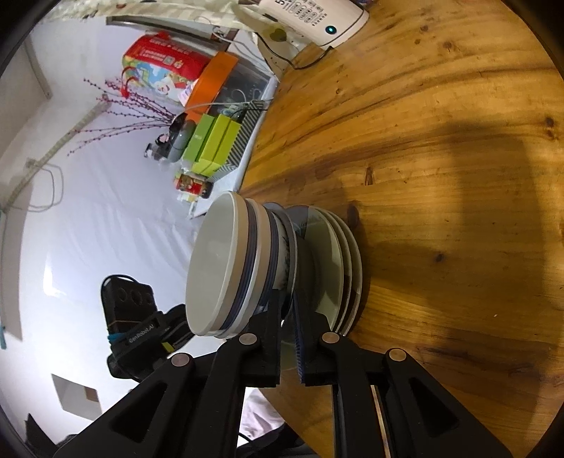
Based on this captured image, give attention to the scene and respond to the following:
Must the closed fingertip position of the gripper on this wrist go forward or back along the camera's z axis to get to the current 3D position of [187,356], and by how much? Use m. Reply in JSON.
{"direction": "back", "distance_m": 0.062}

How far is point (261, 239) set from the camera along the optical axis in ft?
0.418

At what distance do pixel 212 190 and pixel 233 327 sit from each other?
718 mm

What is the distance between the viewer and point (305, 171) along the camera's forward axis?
26.5 centimetres

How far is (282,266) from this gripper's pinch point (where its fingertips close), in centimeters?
2.0

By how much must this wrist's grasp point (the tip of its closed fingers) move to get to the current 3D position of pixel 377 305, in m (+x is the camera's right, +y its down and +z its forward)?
(0.067, 0.011, 0.009)

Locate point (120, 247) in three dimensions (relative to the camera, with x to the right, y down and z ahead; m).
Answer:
(-0.879, 0.050, 0.944)

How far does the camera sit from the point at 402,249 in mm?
133

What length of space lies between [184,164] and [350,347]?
97.9 centimetres

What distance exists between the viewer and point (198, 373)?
0.208 feet

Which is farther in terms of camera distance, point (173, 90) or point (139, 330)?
point (173, 90)

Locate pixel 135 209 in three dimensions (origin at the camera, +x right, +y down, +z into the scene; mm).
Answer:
(-801, -161, 984)

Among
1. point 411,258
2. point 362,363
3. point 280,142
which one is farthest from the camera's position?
point 280,142

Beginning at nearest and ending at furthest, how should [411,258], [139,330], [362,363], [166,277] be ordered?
[362,363] < [411,258] < [139,330] < [166,277]

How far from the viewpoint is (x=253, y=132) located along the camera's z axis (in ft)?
1.823

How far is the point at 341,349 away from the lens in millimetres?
71

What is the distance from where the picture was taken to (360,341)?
13.9cm

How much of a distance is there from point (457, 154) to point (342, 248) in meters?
0.111

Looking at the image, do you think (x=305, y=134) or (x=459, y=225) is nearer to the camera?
(x=459, y=225)

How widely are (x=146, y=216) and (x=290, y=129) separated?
1.024m

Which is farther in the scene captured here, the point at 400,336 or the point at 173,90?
the point at 173,90

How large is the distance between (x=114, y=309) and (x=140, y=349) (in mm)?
62

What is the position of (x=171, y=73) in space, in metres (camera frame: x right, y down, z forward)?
(-0.357, -0.537, 0.481)

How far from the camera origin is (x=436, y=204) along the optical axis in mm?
117

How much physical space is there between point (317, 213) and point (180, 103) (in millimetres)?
778

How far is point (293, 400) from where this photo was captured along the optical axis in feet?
0.561

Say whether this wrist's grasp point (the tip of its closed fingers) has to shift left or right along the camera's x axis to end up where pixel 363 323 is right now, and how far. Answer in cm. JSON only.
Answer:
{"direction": "right", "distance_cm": 5.9}
